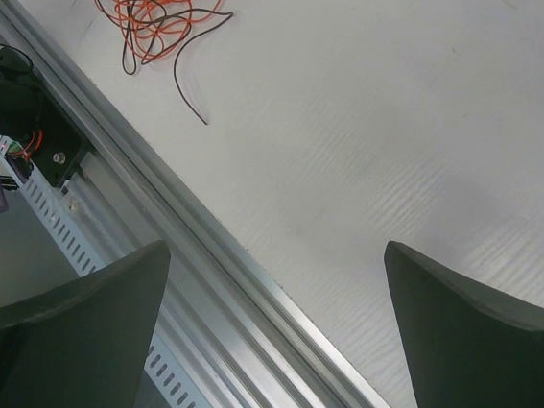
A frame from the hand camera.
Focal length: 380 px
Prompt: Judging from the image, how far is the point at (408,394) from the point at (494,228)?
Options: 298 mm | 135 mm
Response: 135 mm

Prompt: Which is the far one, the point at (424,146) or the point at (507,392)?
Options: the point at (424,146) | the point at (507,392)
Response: the point at (424,146)

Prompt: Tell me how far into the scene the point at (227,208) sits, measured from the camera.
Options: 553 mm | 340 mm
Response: 340 mm

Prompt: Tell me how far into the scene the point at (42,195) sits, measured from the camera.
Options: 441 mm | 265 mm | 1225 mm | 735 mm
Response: 441 mm

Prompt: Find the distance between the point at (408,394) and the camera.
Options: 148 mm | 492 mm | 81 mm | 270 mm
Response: 270 mm

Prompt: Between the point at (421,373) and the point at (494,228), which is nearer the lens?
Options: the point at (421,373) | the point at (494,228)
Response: the point at (421,373)

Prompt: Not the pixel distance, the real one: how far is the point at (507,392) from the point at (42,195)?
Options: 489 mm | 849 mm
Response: 489 mm

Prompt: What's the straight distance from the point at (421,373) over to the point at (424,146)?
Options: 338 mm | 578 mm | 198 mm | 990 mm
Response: 198 mm

